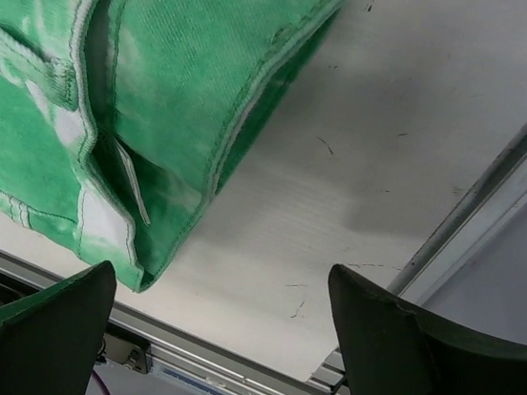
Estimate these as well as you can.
I need to move sideways to line up with the green cloth at pixel (104, 135), and the move is 0.037 m to the left.
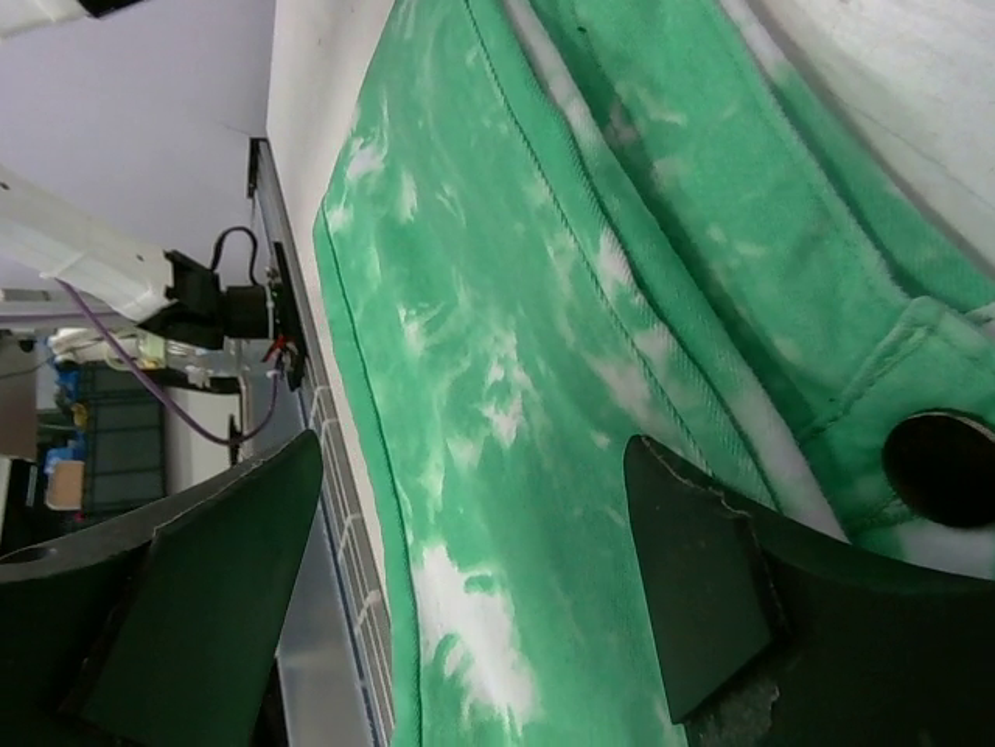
I need to move sideways to line up with the green cloth at pixel (593, 237), and the move is 0.030 m to the right.
